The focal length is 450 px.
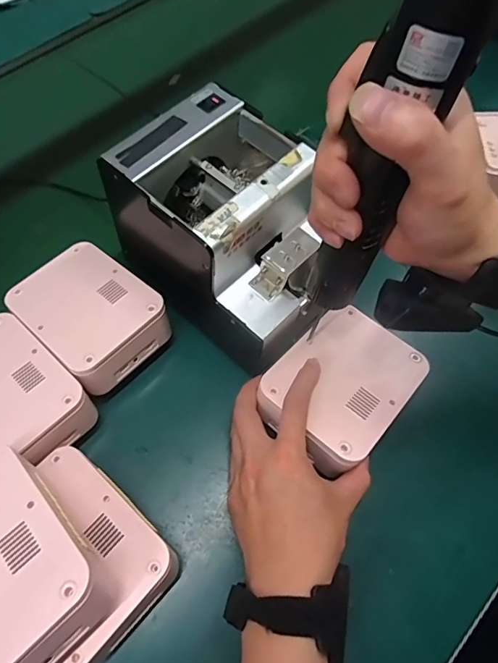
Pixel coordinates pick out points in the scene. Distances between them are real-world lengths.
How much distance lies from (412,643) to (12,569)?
294mm

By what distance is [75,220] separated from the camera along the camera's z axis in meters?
0.524

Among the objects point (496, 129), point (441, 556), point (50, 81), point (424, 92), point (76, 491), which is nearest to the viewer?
point (424, 92)

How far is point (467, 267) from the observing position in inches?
10.38

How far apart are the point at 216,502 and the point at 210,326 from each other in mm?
161

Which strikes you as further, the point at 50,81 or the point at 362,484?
the point at 50,81

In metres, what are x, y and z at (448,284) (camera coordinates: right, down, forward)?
(0.122, -0.029, 0.288)

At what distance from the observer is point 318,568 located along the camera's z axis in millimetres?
285

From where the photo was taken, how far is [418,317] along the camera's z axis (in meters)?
0.310

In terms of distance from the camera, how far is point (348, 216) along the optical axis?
24.8 cm

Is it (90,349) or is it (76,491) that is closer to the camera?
(76,491)

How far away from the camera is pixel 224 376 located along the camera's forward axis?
1.384 ft

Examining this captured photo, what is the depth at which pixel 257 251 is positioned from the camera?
393mm

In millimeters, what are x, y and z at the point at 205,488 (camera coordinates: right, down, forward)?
(-37, 134, 378)

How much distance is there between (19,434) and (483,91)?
2.371 ft

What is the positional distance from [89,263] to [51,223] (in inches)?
6.00

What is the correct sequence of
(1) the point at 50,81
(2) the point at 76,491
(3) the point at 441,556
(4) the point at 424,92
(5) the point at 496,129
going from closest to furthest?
(4) the point at 424,92, (2) the point at 76,491, (3) the point at 441,556, (5) the point at 496,129, (1) the point at 50,81

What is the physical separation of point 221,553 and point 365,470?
133 mm

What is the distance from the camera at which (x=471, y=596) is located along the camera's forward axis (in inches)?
13.87

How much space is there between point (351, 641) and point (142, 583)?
0.561ft

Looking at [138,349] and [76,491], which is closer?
[76,491]

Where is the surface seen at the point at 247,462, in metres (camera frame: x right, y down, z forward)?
(-0.002, 0.097, 0.330)

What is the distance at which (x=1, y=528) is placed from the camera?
0.259m
